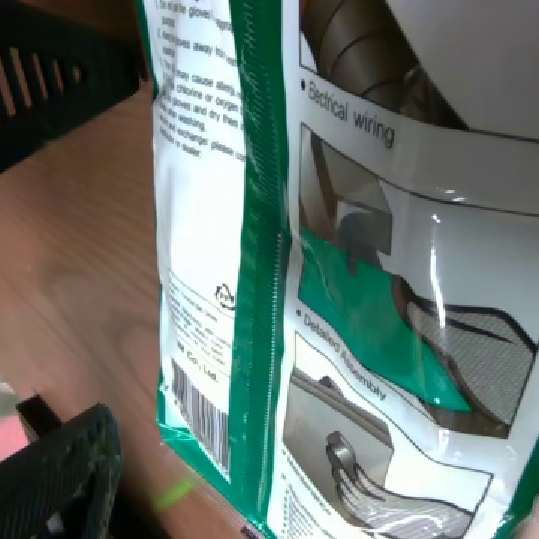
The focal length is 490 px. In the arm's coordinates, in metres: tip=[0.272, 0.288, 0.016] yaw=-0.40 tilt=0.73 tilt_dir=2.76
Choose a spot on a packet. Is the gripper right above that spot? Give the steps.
Packet: pixel (425, 154)
Spot straight below the gripper: (409, 370)
Offset right in the picture ≈ 0.006 m
Offset up in the picture ≈ 0.055 m
Picture right, in the arm's axes = (cos(yaw), sin(yaw)) = (cos(-0.40), sin(-0.40)) = (0.921, -0.389)
Picture up, in the arm's axes = (-sin(yaw), cos(yaw)) = (0.389, 0.921)
Move = offset right · picture right + offset up · picture up = 0.006 · (0.921, -0.389) + 0.055 · (0.389, 0.921) = (0.027, 0.048) m
New position = tip + move = (0.272, 0.288) + (0.027, 0.048) = (0.299, 0.336) m
Distance to move = √(0.027² + 0.048²) = 0.055 m
Lined up (within 0.02 m)? 0.055 ≥ 0.02, so no
